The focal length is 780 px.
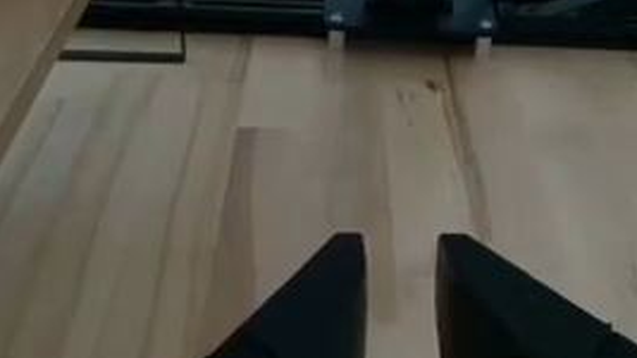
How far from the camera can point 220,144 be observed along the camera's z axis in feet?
1.541

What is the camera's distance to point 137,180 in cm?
44.3

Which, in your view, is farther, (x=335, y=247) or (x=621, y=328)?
(x=621, y=328)

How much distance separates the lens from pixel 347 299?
84 mm

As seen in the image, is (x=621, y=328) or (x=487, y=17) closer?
(x=621, y=328)

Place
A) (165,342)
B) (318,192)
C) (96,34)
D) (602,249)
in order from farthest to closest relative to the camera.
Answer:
(96,34) → (318,192) → (602,249) → (165,342)

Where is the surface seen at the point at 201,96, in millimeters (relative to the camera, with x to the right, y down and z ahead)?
(-77, -55, 511)

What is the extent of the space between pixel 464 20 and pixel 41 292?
1.104ft

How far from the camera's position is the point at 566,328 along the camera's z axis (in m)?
0.075

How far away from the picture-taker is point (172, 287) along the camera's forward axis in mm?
381

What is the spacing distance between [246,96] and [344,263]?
1.390ft

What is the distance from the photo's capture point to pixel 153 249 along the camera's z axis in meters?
0.400

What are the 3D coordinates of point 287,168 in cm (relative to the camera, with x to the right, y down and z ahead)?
(-1.8, -0.7, 45.4)

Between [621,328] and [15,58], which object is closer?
[15,58]

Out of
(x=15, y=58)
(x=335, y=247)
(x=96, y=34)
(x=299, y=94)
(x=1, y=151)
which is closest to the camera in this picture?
(x=335, y=247)

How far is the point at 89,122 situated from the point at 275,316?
0.432m

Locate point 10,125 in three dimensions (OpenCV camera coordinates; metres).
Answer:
(-0.097, -0.017, 0.247)

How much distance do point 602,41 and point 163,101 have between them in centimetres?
32.2

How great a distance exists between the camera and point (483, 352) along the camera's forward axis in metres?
0.085

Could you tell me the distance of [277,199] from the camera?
432 millimetres

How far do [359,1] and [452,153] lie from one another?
160 mm

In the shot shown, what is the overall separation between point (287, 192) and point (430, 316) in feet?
0.375

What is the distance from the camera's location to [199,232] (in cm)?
41.1
